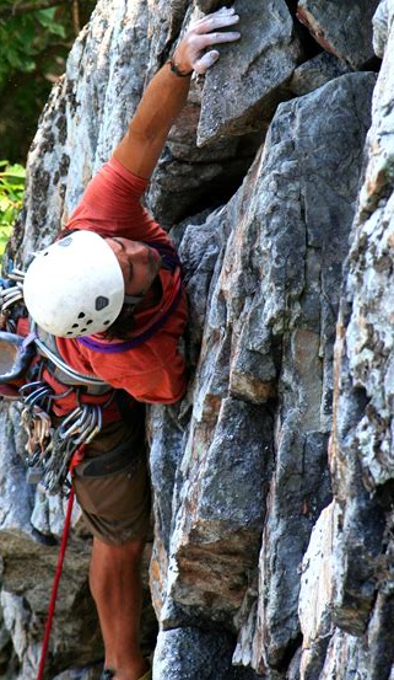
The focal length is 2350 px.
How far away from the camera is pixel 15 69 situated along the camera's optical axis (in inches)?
799

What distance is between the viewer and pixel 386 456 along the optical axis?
6.72 meters

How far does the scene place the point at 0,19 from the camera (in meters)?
17.9

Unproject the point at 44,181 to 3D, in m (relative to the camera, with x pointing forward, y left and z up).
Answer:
(14.17, 0.92, 0.95)

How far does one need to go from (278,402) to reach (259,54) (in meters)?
1.49

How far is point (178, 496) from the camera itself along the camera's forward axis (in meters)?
10.8

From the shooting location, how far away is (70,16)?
66.6ft

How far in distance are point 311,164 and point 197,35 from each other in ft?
4.09

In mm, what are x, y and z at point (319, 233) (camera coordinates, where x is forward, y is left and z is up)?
(8969, -468, 408)

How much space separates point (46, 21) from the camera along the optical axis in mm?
18207

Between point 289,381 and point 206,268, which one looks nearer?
point 289,381

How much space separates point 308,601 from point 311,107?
200cm

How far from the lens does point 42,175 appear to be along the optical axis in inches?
560

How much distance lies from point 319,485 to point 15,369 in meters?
2.91

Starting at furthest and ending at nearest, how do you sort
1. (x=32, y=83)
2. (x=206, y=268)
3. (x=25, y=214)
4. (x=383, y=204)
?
(x=32, y=83), (x=25, y=214), (x=206, y=268), (x=383, y=204)

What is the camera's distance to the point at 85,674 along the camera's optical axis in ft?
53.1

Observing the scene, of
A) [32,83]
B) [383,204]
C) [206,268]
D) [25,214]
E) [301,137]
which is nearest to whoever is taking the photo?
[383,204]

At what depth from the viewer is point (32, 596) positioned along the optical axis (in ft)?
51.3

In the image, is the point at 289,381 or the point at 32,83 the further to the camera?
the point at 32,83

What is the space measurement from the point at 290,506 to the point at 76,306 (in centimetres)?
131

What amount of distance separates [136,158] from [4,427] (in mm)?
5103

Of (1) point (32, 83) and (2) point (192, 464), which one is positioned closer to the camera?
(2) point (192, 464)

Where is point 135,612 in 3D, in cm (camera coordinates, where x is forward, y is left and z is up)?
(1369, 36, -159)
